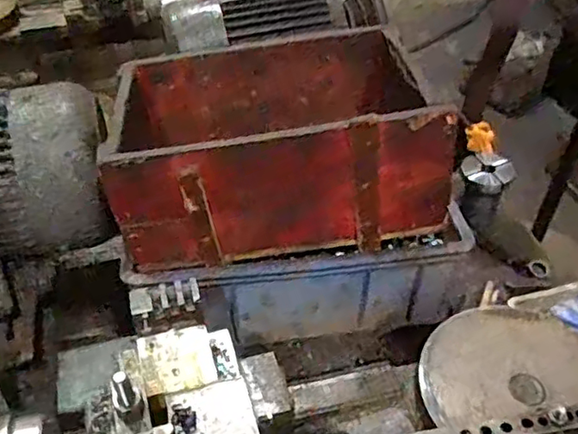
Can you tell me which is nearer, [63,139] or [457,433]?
[457,433]

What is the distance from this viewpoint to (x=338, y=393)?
56.6 cm

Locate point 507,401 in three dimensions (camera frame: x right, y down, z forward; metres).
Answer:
(0.195, 0.166, 0.537)

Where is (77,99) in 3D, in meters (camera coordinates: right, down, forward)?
(-0.232, -0.128, 0.649)

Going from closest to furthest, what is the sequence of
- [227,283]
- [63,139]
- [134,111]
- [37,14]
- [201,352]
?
[201,352]
[63,139]
[227,283]
[134,111]
[37,14]

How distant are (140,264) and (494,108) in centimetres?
191.7

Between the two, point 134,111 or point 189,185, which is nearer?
point 189,185

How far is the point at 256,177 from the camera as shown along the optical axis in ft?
2.088

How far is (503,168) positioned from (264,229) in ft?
1.253

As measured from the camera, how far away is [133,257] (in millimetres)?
652

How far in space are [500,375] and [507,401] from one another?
3.0 centimetres

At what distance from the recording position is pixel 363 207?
25.05 inches

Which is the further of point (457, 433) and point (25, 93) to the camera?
point (25, 93)

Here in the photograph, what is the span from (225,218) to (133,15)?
2.183 ft

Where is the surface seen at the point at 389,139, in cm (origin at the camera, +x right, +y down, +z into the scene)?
(9.7, -7.5, 59.0)

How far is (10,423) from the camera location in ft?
1.309

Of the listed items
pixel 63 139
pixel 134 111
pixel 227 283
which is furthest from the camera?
pixel 134 111

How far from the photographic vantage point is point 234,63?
2.544ft

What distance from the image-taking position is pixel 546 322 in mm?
608

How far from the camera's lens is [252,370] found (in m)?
0.562

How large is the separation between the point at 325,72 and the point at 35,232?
1.338 ft

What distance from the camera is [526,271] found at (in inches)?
33.06

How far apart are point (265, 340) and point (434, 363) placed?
0.823 ft
